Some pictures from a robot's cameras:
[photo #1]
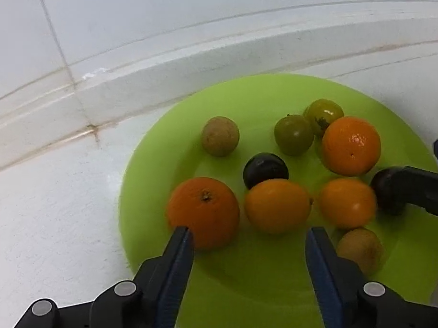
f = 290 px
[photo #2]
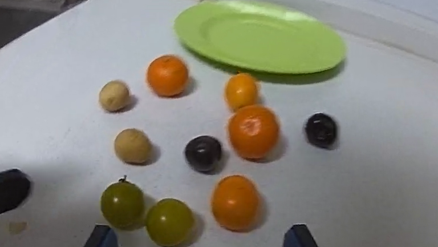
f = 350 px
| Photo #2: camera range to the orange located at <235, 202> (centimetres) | 20.7 |
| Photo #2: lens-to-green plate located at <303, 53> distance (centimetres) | 40.9 |
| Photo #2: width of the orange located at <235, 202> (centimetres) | 3.3 |
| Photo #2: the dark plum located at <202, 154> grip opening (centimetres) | 2.8 |
